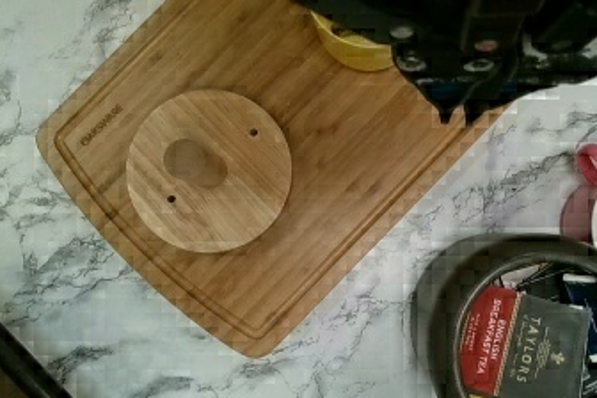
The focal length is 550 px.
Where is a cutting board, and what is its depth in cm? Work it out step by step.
Position in the image: (374, 146)
Endpoints: (145, 25), (372, 245)
Apparent size = sqrt((372 - 145)**2 + (245 - 25)**2) = 316 px
Physical size ~ 29.5 cm
Distance from the camera = focal length * physical size / apparent size = 550 * 29.5 / 316 = 51.3 cm
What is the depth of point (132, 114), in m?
0.50
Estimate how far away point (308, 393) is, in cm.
51.2
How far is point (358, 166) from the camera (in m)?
0.51
